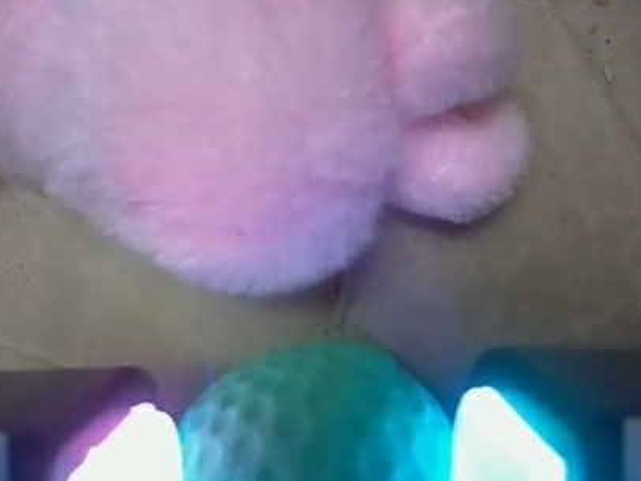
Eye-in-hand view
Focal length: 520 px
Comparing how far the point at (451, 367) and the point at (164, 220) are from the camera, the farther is the point at (451, 367).
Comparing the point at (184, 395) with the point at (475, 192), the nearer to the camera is the point at (475, 192).
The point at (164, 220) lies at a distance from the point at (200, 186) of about 0.6 cm.
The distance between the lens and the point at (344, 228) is 6.2 cm.
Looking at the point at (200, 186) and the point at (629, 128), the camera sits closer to the point at (200, 186).
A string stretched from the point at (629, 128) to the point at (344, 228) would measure 5.3 cm.
